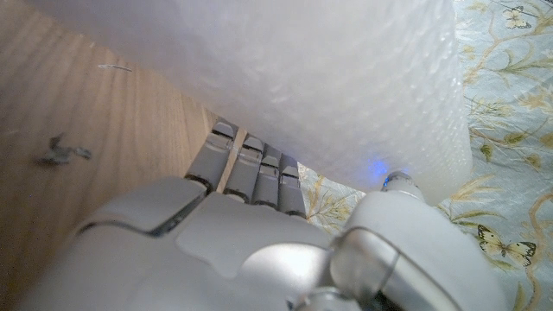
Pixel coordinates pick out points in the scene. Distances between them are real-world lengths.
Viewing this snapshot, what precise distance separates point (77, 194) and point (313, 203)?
0.477 meters

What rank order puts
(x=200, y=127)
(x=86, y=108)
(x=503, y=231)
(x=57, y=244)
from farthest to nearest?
(x=503, y=231), (x=200, y=127), (x=86, y=108), (x=57, y=244)

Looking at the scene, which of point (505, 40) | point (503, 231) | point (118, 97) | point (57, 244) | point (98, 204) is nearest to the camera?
point (57, 244)

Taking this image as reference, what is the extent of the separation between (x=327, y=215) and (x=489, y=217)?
0.325 metres

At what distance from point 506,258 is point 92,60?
65.4cm

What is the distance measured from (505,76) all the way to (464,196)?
12.49 inches

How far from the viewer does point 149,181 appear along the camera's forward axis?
0.461 ft

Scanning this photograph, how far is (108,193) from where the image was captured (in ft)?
0.359

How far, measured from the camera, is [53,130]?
100 millimetres

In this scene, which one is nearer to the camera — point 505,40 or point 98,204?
point 98,204

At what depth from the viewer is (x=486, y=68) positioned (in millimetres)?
501

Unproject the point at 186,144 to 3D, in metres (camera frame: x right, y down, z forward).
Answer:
(-0.103, -0.018, 0.211)

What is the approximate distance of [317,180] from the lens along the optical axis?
0.540m

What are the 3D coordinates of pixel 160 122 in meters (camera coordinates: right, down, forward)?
(-0.117, -0.036, 0.187)

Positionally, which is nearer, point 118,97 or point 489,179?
point 118,97

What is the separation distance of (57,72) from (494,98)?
0.748 metres

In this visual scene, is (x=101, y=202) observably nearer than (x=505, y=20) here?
Yes

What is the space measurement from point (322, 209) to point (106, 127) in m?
0.463

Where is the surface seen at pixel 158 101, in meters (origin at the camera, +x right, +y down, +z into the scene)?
(-0.128, -0.059, 0.202)

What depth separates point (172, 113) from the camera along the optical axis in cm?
21.6

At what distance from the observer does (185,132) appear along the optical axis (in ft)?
0.726

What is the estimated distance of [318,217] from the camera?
50.4cm

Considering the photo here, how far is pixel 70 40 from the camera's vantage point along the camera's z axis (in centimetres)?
13.8
